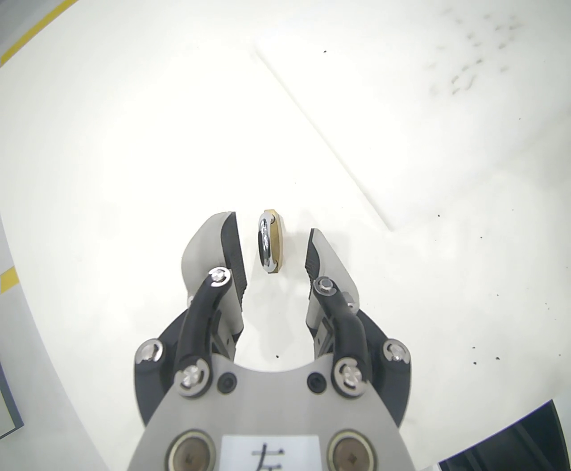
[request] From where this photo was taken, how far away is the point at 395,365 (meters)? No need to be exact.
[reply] 0.07 meters
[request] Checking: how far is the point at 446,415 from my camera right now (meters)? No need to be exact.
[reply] 0.17 meters
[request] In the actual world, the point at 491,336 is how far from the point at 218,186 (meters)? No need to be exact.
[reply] 0.26 meters
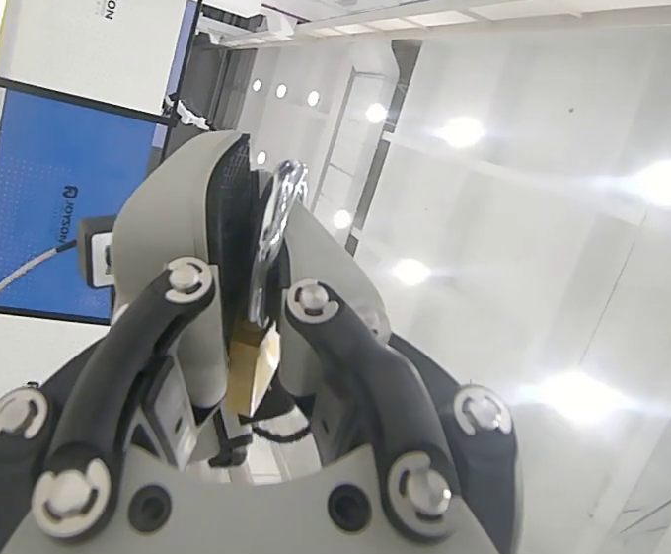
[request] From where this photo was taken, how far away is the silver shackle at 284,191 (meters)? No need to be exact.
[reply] 0.12 meters
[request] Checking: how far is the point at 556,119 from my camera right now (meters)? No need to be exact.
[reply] 4.98 meters
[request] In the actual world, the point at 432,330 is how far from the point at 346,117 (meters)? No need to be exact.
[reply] 3.14 meters
